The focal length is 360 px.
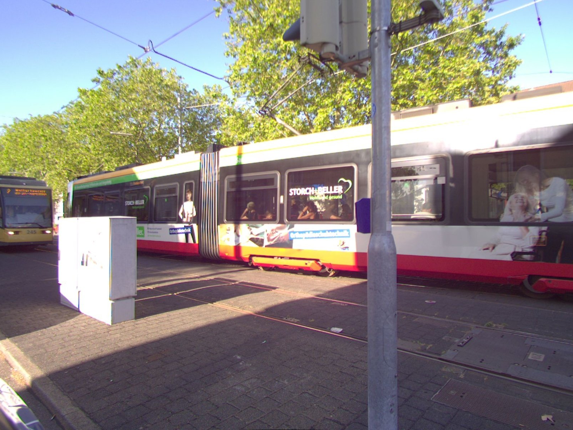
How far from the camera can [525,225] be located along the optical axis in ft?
18.9

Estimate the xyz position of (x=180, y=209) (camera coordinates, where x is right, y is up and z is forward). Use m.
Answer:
(-4.48, 0.25, 15.10)

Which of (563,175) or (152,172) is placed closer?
(563,175)

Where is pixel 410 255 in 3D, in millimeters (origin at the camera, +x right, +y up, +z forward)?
(2364, -750, 6829)

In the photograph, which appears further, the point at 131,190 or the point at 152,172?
the point at 131,190

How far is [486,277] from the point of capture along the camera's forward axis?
615cm

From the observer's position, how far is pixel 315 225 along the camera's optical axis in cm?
796

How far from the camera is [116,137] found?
97.0 ft

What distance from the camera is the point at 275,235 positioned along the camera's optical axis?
8596 millimetres

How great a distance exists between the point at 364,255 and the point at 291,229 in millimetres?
1860

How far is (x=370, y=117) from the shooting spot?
1.89 m

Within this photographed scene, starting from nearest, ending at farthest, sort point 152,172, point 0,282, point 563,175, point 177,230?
point 563,175, point 0,282, point 177,230, point 152,172

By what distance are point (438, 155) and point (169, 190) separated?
8.49 meters

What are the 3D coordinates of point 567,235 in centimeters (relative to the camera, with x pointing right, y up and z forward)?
(429, -31, 547)

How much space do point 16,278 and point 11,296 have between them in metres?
2.52

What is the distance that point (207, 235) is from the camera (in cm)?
1010

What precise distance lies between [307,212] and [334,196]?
2.55 feet

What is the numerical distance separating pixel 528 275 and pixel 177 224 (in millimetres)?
9022

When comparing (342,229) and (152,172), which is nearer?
(342,229)

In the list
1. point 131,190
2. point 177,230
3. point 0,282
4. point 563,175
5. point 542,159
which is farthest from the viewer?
point 131,190

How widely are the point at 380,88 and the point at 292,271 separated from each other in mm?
6983

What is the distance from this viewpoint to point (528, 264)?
576 centimetres

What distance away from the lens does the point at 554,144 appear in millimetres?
5519
